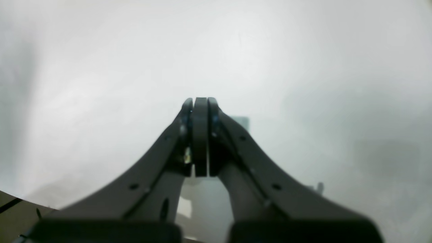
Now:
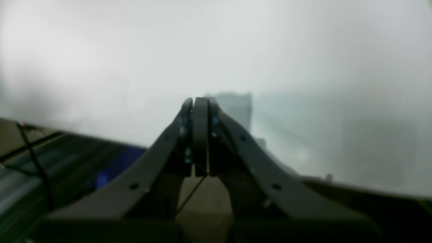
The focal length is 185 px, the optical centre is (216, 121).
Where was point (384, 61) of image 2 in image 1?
[309, 169]
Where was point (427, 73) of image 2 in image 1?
[341, 176]
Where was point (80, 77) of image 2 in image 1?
[89, 173]
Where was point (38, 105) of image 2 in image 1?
[52, 191]
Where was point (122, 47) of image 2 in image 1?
[123, 154]
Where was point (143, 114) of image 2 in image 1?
hidden
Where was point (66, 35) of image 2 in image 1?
[82, 145]
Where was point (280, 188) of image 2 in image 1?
on the gripper
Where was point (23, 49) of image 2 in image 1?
[46, 152]
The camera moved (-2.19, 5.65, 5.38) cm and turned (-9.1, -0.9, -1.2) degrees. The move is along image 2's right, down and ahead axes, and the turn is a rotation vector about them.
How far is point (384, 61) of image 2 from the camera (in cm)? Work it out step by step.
Match in image 1: (309, 169)
Lens distortion: small
Corrected for the turn = (309, 169) rotated by (9.1, 0.9, 1.2) degrees = (309, 141)
Disparity in y = 141 - 61 = 80 px
Pixels from centre = 141 - 121 = 20 px
Depth = (focal length * move down - pixels from centre * move ahead) / disparity = (185 * 5.65 - 20 * 5.38) / 80 = (1045.25 - 107.6) / 80 = 937.65 / 80 = 11.7 cm
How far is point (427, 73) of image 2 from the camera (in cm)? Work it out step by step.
Match in image 1: (341, 176)
Lens distortion: too large to triangulate
Estimated depth ~ 11.7 cm
